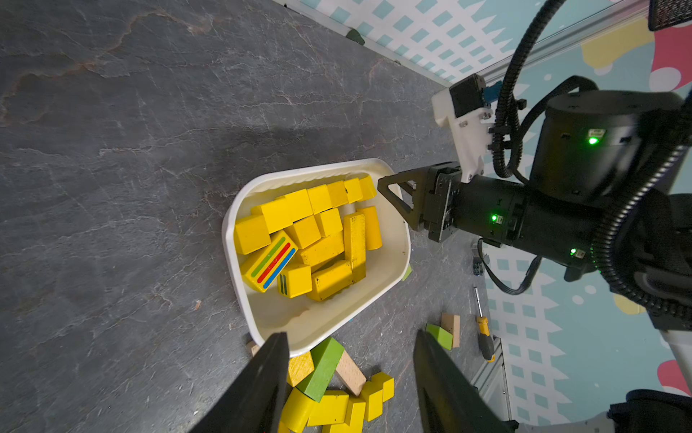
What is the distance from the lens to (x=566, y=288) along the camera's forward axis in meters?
0.613

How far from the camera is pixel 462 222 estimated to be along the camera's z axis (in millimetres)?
241

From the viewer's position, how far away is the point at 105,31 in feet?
0.671

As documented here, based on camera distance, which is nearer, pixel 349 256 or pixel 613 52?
pixel 349 256

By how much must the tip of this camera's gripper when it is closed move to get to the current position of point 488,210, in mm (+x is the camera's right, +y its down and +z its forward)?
(129, -50, 128)

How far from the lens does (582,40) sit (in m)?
0.543

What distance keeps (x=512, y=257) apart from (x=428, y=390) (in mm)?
767

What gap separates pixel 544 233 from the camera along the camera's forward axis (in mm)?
196

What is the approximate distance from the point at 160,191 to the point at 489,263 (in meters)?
0.818

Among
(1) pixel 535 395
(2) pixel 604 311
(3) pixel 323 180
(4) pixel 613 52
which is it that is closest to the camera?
(3) pixel 323 180

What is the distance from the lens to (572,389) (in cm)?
62.6

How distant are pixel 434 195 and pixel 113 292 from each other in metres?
0.286

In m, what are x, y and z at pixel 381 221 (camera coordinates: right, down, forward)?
(0.050, 0.016, 0.378)

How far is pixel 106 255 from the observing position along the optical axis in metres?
0.192

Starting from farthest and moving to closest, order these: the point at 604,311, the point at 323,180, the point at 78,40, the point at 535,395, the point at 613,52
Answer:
1. the point at 535,395
2. the point at 604,311
3. the point at 613,52
4. the point at 323,180
5. the point at 78,40

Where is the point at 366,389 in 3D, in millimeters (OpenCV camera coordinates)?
(25, 238, 342)

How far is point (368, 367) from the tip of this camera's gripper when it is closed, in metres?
0.324

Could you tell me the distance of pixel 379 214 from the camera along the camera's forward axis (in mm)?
379

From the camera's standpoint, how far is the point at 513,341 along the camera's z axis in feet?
2.360

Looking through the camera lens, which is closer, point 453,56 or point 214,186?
point 214,186

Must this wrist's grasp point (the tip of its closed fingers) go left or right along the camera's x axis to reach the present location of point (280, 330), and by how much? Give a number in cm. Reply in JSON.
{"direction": "left", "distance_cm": 7.4}

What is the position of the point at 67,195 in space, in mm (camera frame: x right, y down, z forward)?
(-212, -10, 182)

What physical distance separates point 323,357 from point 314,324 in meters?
0.052

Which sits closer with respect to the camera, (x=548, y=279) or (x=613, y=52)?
(x=613, y=52)

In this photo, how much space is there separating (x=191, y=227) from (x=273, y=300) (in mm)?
113

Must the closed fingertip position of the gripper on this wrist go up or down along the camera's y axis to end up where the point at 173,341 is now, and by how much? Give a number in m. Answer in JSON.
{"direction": "down", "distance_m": 0.060}

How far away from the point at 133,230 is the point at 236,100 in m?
0.159
